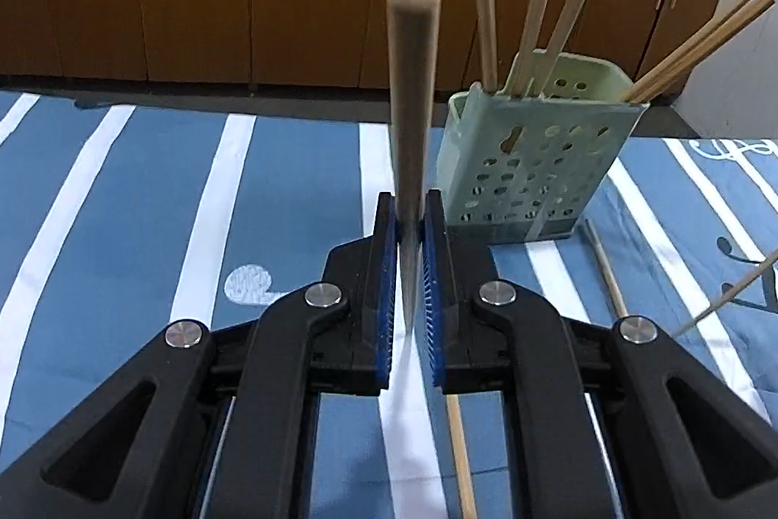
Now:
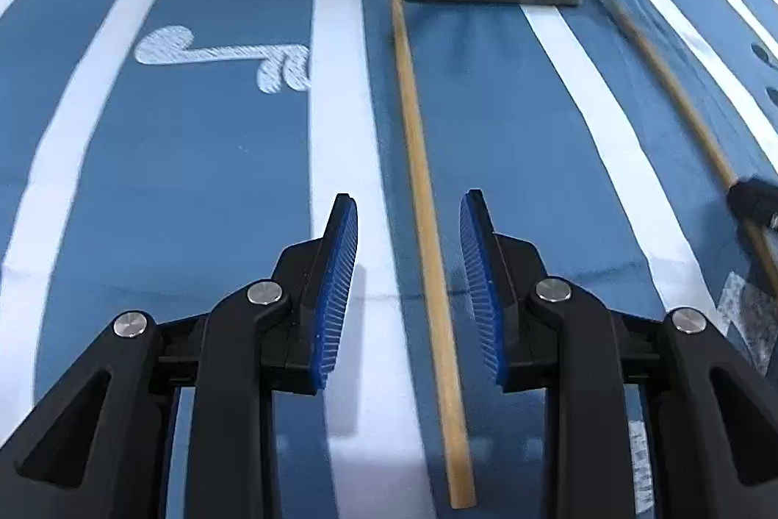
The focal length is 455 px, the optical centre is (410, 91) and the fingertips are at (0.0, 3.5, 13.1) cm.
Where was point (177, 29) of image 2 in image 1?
[256, 268]
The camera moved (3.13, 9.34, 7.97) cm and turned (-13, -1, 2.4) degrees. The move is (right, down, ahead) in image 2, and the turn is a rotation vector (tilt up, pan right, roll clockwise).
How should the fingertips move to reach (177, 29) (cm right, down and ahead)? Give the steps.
In image 1: (256, 268)
Lens distortion: too large to triangulate
Depth by eye ≈ 22.6 cm
Right of the camera ≈ -12.8 cm
Down from the camera ≈ -3.4 cm
From the fingertips = (right, down, depth) − fingertips = (-12.8, -3.4, 22.6) − (0.0, 3.5, 13.1) = (-12.8, -6.9, 9.5) cm
Is that point where the fingertips would close? no
